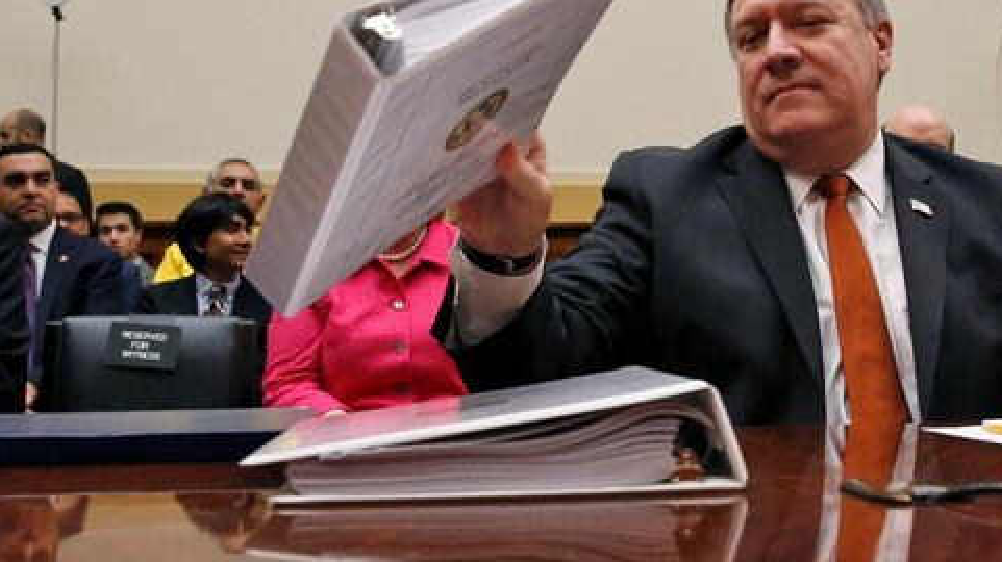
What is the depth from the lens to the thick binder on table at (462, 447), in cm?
66.8
